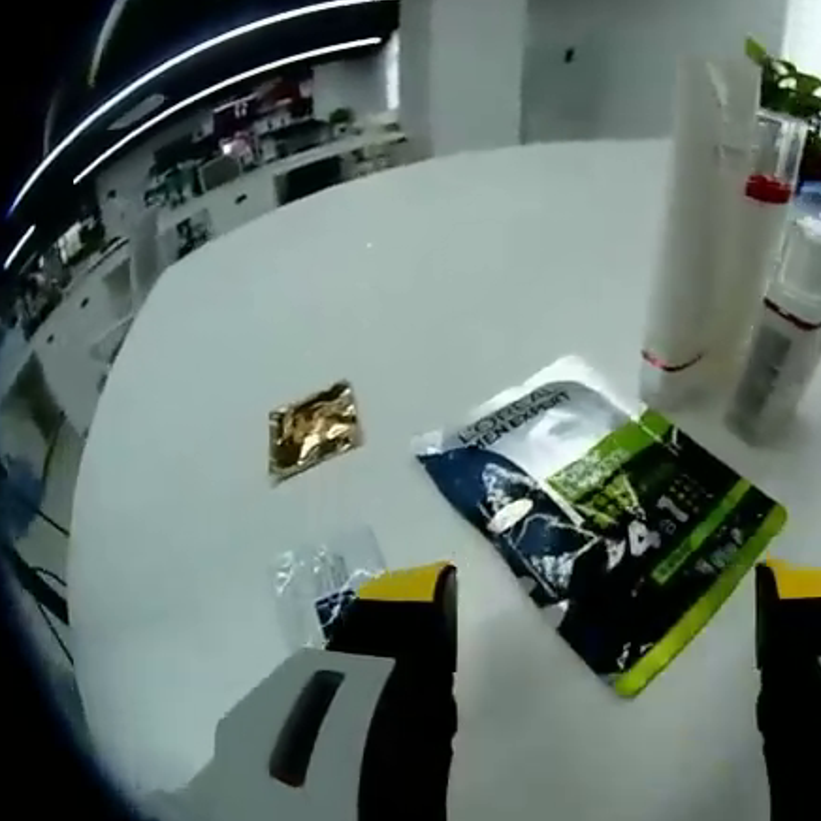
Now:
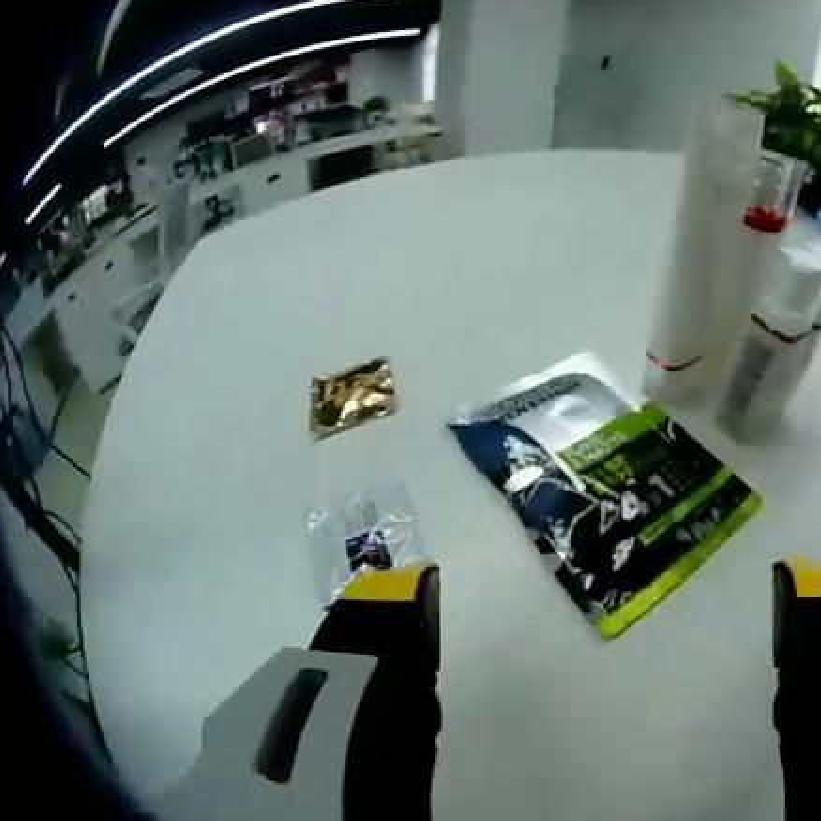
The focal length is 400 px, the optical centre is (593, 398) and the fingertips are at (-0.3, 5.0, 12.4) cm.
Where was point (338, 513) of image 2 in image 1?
[305, 570]
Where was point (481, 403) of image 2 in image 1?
[455, 426]
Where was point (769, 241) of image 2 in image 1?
[774, 214]
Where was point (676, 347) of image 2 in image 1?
[675, 344]
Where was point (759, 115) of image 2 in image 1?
[756, 69]
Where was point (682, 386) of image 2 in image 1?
[682, 388]
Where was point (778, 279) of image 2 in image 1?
[794, 256]
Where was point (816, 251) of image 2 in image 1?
out of view
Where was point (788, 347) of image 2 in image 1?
[806, 335]
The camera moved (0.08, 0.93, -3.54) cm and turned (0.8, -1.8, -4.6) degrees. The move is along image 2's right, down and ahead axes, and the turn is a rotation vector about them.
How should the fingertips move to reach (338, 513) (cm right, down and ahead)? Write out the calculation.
Same point in image 1: (305, 570)
Lens distortion: too large to triangulate
Estimated depth ~ 17.6 cm
Right of the camera ~ -13.7 cm
Down from the camera ~ 6.2 cm
Offset = (right, down, depth) - fingertips = (-13.7, 6.2, 17.6) - (-0.3, 5.0, 12.4) = (-13.4, 1.2, 5.2) cm
Between the fingers? no
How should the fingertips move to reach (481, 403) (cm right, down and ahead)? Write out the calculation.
Same point in image 1: (455, 426)
Lens distortion: small
Without the rotation = (455, 426) rotated by (-0.8, 1.8, 4.6) degrees = (467, 421)
Shift in y = 421 - 403 = 18 px
Pixels from centre = 421 - 398 = 23 px
Depth = (focal length * move down - pixels from centre * move ahead) / shift = (400 * 0.93 - 23 * (-3.54)) / 18 = (372 - (-81.42)) / 18 = 453.42 / 18 = 25.2 cm
Right of the camera ~ -7.3 cm
Down from the camera ~ 0.3 cm
Offset = (right, down, depth) - fingertips = (-7.3, 0.3, 25.2) - (-0.3, 5.0, 12.4) = (-7.0, -4.7, 12.8) cm
Between the fingers? no
